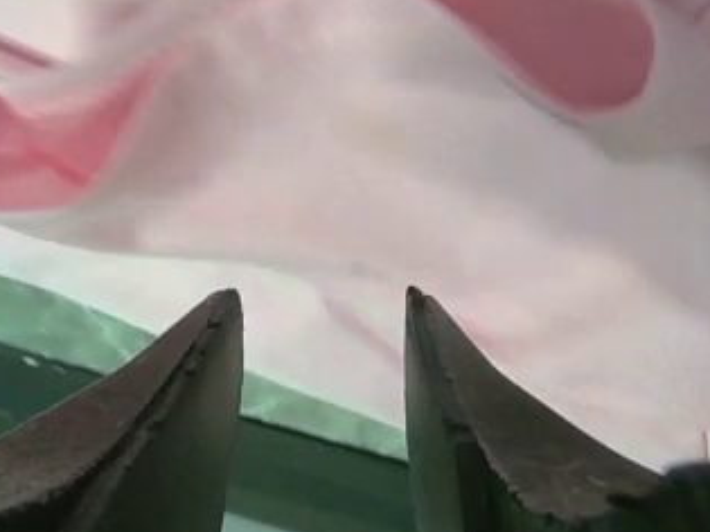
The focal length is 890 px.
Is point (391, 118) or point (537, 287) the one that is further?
point (537, 287)

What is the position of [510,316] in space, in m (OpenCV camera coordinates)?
(0.036, 0.012, 0.208)

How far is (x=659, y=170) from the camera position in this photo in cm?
16.0

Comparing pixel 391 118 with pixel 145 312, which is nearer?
pixel 391 118

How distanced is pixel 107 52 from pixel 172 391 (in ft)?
0.305

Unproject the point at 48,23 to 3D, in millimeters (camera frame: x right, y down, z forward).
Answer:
(-65, -51, 184)

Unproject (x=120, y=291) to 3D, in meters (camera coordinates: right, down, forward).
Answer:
(-0.073, 0.008, 0.278)

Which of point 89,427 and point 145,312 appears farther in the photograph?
point 145,312

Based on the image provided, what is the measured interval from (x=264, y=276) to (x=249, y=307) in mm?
23

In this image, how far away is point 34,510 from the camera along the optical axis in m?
0.061

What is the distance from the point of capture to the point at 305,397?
1.015 ft

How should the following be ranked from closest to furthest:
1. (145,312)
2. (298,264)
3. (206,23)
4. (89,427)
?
(89,427), (206,23), (298,264), (145,312)

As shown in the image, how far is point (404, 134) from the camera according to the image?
16.9cm

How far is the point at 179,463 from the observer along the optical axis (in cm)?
10.3

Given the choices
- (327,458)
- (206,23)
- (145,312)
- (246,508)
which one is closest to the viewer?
(206,23)

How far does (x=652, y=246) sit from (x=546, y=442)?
102 mm

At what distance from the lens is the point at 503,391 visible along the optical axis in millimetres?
100

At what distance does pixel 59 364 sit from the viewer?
355mm

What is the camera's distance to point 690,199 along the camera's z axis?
16.5cm

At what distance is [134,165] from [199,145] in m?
0.015

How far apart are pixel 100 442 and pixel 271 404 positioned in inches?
9.48

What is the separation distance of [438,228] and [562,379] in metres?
0.062

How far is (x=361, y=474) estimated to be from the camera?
0.352 m
